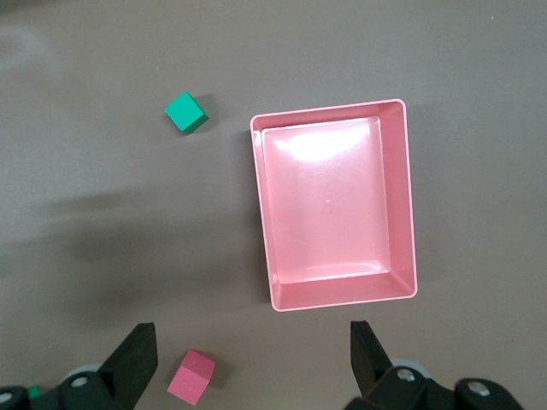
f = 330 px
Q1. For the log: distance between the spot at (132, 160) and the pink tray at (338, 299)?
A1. 45.3 centimetres.

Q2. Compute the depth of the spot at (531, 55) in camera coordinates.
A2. 58.5 centimetres.

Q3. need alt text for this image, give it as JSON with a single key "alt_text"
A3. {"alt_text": "Overhead view of a pink rectangular tray on a grey surface, with a green block and a pink block nearby and black gripper fingers at the bottom edge"}

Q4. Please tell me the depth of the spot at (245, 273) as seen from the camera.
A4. 64.7 centimetres.

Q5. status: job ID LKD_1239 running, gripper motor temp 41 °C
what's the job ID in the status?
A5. LKD_1239

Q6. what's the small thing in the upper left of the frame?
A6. It's a small green block.

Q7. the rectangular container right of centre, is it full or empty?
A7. empty

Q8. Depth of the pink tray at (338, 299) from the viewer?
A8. 56.5 centimetres.

